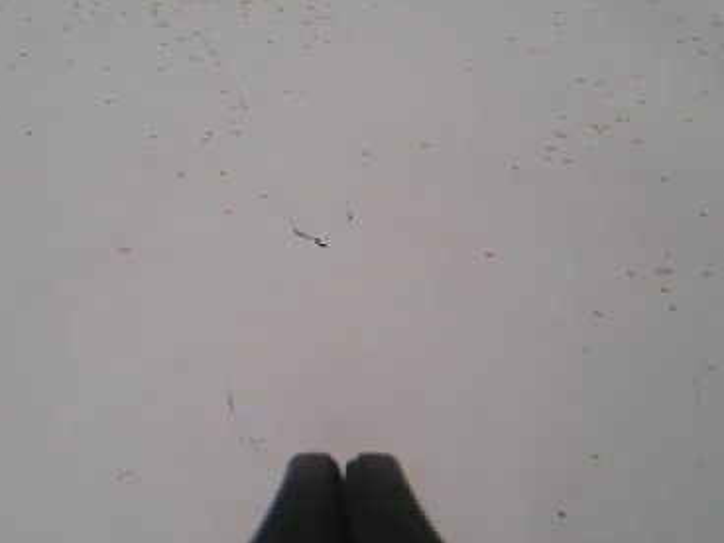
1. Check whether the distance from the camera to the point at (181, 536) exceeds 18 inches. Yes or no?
No.
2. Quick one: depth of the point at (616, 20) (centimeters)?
40.0
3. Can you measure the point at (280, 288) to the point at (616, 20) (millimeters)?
192
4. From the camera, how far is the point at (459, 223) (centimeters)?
32.4
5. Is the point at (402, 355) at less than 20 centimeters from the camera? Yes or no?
No.
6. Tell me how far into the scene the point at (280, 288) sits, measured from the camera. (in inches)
12.1
